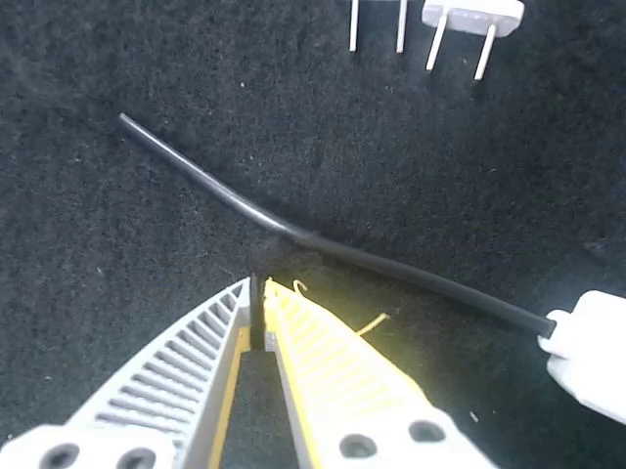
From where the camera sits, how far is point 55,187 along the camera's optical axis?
0.13 meters

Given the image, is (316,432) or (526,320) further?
(526,320)

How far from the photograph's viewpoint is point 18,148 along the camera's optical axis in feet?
0.42

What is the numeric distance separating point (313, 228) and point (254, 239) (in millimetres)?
17

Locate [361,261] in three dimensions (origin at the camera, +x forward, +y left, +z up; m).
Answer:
(0.124, -0.017, -0.009)

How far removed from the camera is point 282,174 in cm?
12.6

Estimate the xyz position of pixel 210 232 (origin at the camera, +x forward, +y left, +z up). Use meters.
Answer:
(0.126, 0.026, -0.001)

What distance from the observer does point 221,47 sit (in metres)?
0.12

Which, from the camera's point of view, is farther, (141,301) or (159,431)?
(141,301)

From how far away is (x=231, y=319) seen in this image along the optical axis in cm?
10.5

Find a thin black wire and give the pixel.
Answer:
(255, 317)

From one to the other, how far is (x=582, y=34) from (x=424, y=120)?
48 millimetres

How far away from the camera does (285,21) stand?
0.12 meters

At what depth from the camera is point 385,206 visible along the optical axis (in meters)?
0.12

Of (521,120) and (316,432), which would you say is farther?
(521,120)

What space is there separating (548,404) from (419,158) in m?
0.08

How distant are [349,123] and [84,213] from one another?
0.08 m

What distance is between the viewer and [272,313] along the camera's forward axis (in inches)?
4.31

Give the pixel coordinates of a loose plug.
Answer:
[471, 13]
